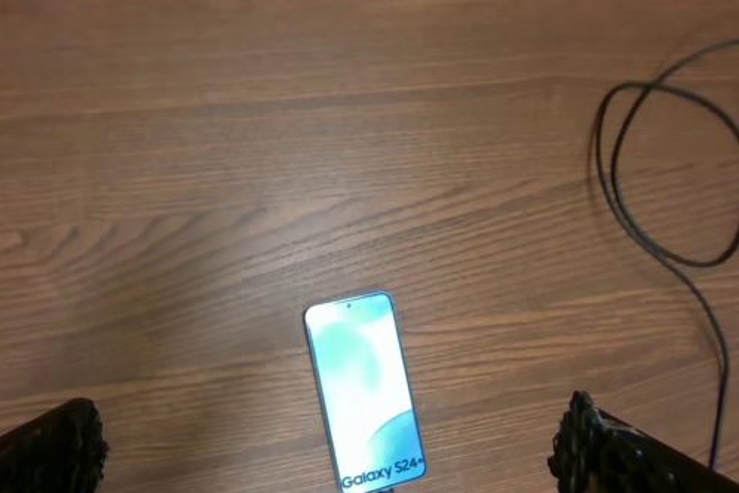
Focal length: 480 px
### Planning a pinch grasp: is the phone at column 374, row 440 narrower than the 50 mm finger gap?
no

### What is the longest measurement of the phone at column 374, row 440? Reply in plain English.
close to 159 mm

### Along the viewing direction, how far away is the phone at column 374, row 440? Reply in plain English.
It's roughly 395 mm from the lens.

